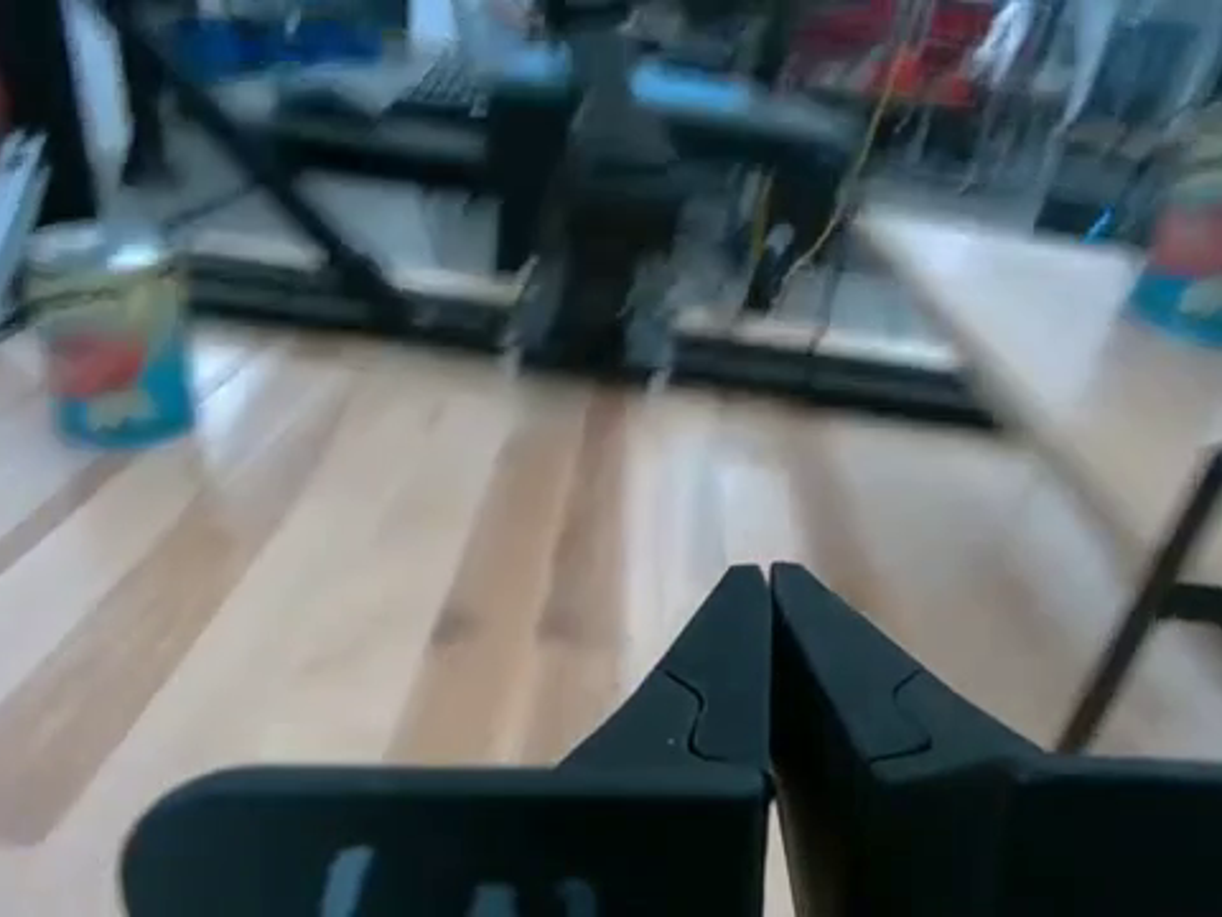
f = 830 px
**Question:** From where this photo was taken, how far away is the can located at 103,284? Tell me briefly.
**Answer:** Somewhere near 396 millimeters.

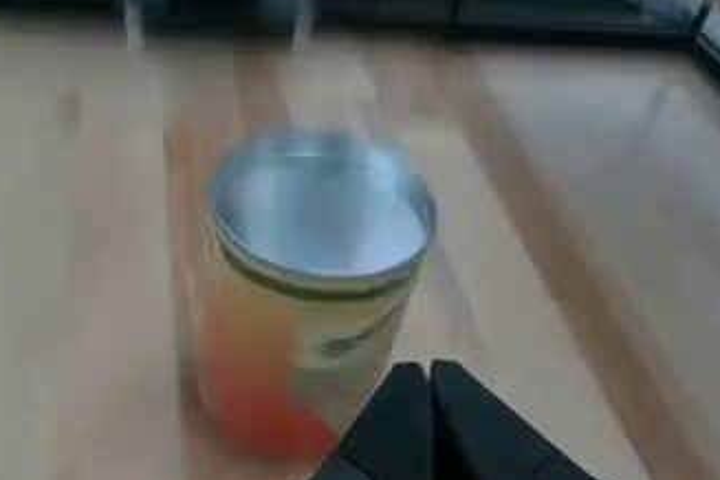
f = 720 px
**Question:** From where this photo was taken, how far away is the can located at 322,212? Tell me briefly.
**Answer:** Somewhere near 210 millimeters.

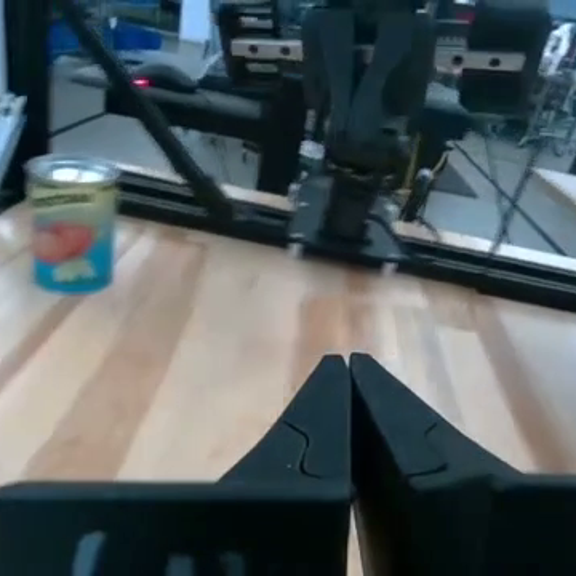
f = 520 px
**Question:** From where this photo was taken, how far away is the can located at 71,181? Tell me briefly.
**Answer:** Somewhere near 394 millimeters.

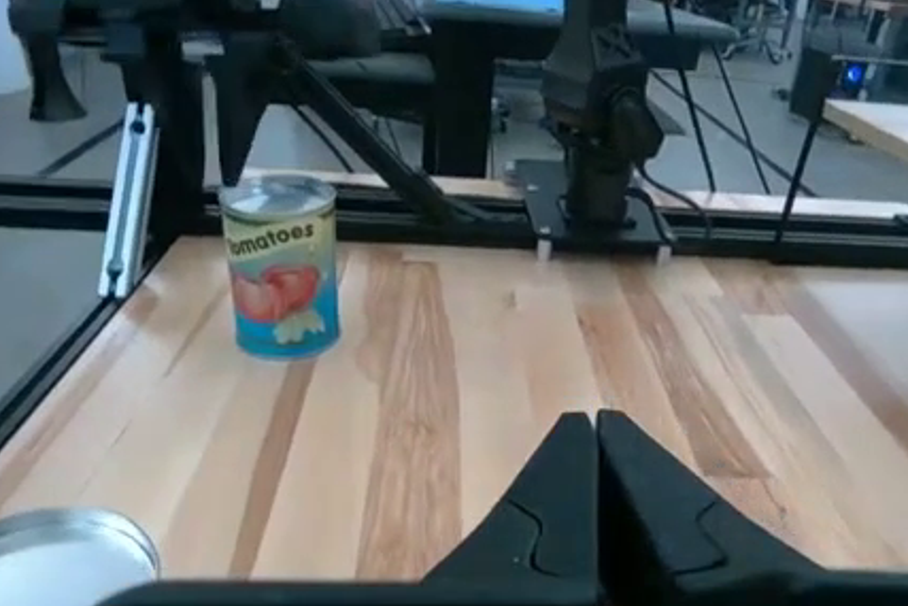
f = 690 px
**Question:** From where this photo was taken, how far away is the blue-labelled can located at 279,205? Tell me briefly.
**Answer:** Somewhere near 407 millimeters.

